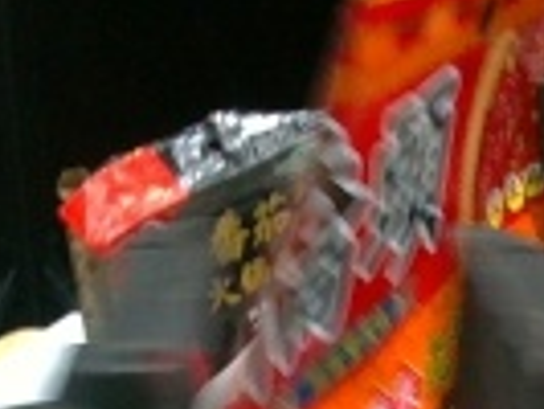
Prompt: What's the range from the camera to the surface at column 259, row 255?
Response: About 44.8cm.

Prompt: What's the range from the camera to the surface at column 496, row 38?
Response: About 16.0cm.

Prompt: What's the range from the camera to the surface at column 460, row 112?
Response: About 15.2cm.

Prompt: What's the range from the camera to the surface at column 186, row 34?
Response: About 132.2cm.

